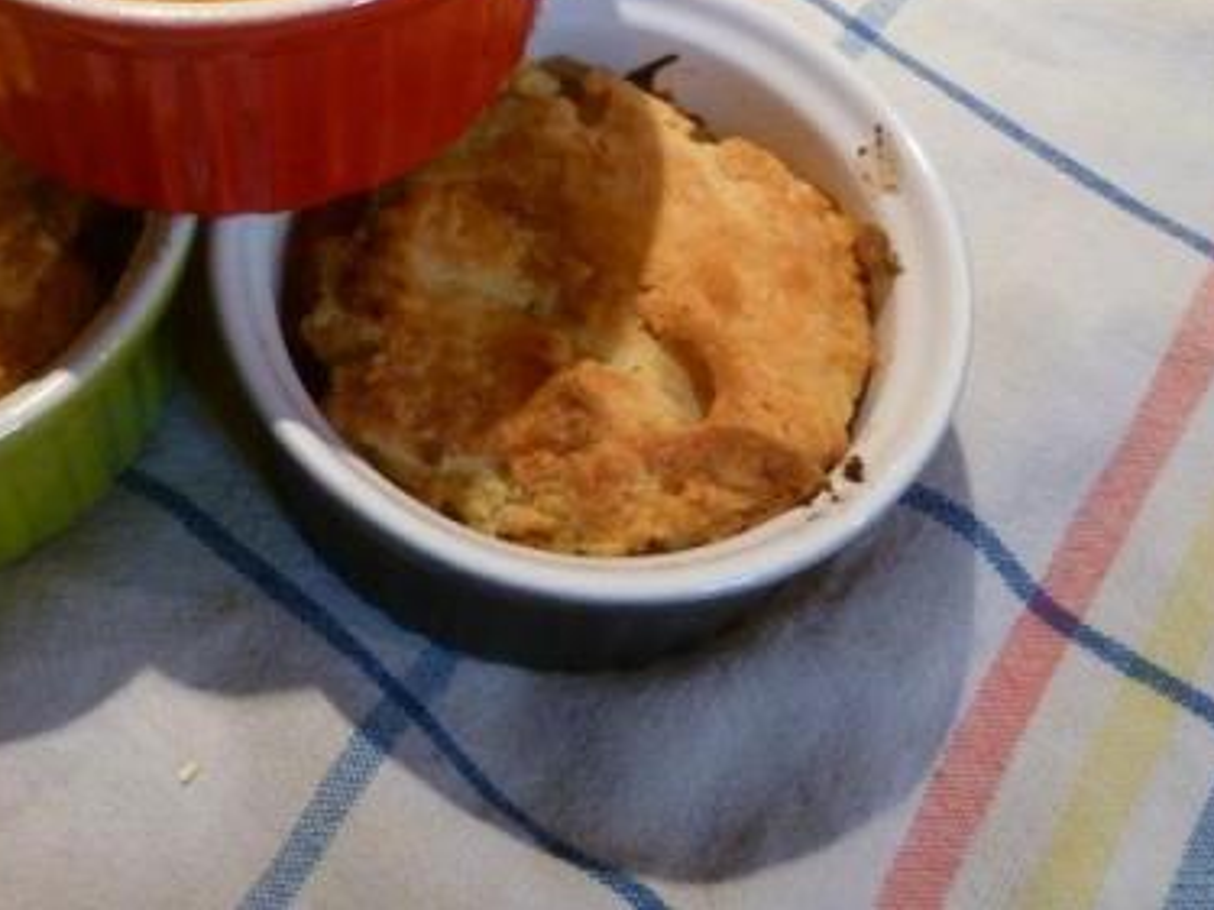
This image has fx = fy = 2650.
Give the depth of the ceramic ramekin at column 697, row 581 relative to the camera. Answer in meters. 0.331
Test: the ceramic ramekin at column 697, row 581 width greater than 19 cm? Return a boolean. False
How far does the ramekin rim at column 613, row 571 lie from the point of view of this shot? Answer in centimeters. 33.4
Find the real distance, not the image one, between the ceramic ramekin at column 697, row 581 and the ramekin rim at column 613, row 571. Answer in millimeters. 11
